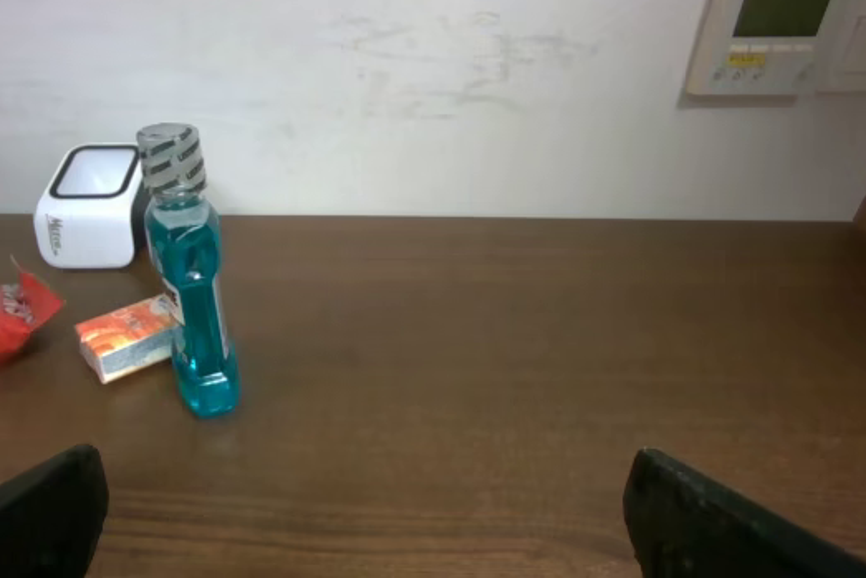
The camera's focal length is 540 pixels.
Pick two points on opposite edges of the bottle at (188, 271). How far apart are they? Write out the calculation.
Real span ~ 17.7 cm
Edge pixels: (169, 124), (207, 416)
Span in the image = sqrt((207 - 169)**2 + (416 - 124)**2) = 294 px
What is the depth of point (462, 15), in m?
0.52
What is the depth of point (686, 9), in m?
0.51
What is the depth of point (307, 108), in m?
0.57
